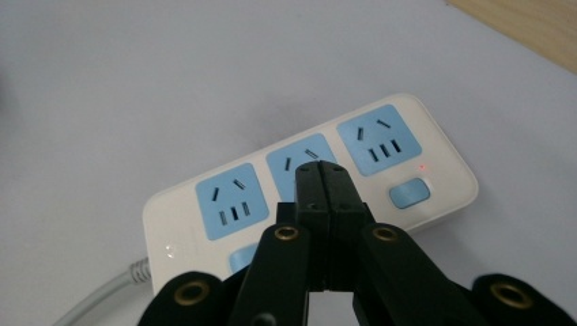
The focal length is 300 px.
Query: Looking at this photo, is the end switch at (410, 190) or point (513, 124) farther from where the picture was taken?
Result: That would be point (513, 124).
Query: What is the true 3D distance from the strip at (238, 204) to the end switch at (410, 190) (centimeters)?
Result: It comes to 8.6 centimeters.
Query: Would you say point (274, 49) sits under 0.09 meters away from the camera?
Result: no
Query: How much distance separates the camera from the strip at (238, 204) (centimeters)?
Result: That's 15.3 centimeters.
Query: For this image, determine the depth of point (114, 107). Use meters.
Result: The camera is 0.237 meters from point (114, 107).
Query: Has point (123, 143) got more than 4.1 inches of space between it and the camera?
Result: yes
